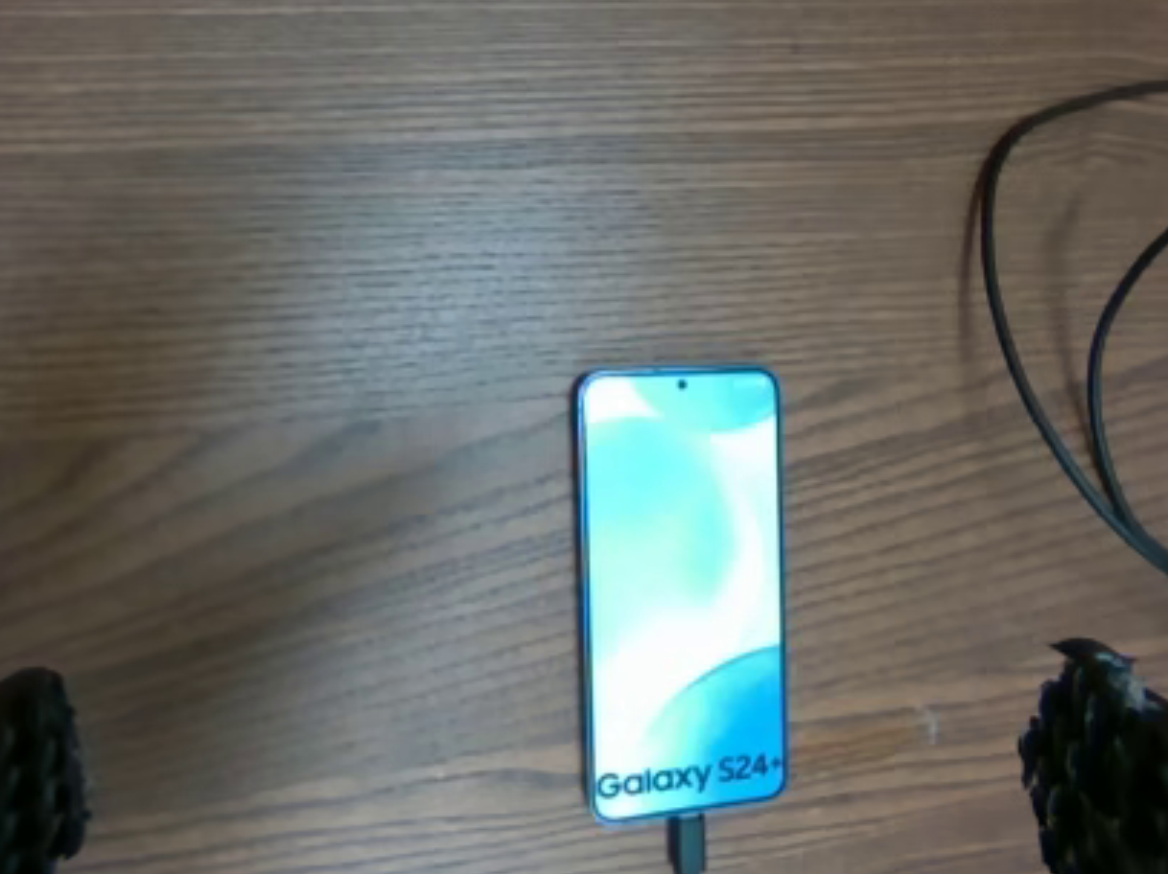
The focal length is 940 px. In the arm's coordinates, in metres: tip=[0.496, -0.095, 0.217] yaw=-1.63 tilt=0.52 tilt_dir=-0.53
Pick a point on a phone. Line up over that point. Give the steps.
Phone: pixel (677, 426)
Where the gripper would land: (354, 493)
Gap right in the image ≈ 0.110 m
Gap up in the image ≈ 0.023 m
Image right, in the arm's axes = (cos(yaw), sin(yaw)) = (cos(-1.63), sin(-1.63)) = (-0.059, -0.998)
Image up, in the arm's axes = (-sin(yaw), cos(yaw)) = (0.998, -0.059)
Move = gap right × image right + gap up × image up = 0.110 × (-0.059, -0.998) + 0.023 × (0.998, -0.059) = (0.016, -0.111) m
New position = tip + move = (0.496, -0.095) + (0.016, -0.111) = (0.512, -0.206) m
Length of the move = √(0.016² + (-0.111)²) = 0.112 m
Already lined up (within 0.02 m)? 0.112 ≥ 0.02, so no
